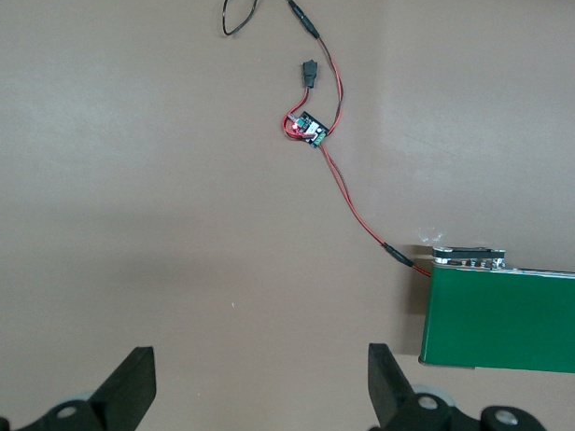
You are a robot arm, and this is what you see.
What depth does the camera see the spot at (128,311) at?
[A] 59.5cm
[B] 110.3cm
A
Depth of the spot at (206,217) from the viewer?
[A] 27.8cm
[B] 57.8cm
B
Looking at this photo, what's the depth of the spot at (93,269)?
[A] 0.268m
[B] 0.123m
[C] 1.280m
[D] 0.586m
D
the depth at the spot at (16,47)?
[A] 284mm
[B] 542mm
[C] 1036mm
B
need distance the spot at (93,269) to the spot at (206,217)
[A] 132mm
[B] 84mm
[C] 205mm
C
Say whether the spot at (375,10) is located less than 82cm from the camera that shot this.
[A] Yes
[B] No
A
